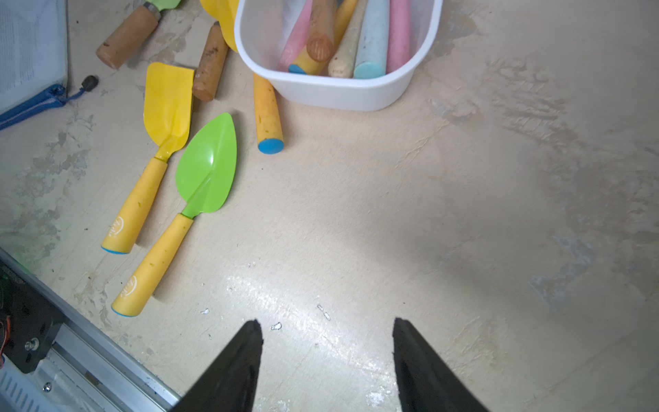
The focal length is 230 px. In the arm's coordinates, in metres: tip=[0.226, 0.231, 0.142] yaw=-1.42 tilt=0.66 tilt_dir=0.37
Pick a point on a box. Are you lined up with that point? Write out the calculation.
Box: pixel (339, 96)
Where the gripper would land if lowered straight down: (348, 287)
Gap right in the picture: about -0.004 m
Gap up in the picture: about 0.154 m
Picture right, in the arm's axes = (cos(yaw), sin(yaw)) = (cos(-1.42), sin(-1.42)) = (0.150, -0.989)
Picture up, in the arm's axes = (-sin(yaw), cos(yaw)) = (0.989, 0.150)
Move = gap right * picture right + gap up * picture up = -0.004 * (0.150, -0.989) + 0.154 * (0.989, 0.150) = (0.152, 0.027) m
Goal = tip + move = (0.226, 0.231) + (0.152, 0.027) = (0.378, 0.258) m
Distance to move = sqrt(0.152^2 + 0.027^2) = 0.154 m
Lined up (within 0.02 m)? 0.154 >= 0.02, so no
